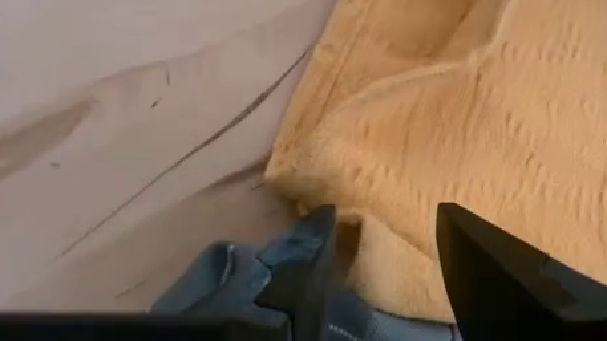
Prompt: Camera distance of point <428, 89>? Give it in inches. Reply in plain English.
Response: Close to 6.5 inches.

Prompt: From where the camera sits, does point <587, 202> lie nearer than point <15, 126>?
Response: No

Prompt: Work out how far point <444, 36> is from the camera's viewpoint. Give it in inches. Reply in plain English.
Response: Point <444, 36> sits about 6.7 inches away.

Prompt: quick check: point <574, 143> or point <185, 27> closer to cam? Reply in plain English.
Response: Point <185, 27> is closest.

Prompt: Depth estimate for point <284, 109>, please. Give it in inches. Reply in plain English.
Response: 6.2 inches or so.

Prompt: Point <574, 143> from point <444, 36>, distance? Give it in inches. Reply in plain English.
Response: Roughly 3.0 inches in a straight line.

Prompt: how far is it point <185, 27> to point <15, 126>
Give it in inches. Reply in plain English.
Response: 2.4 inches

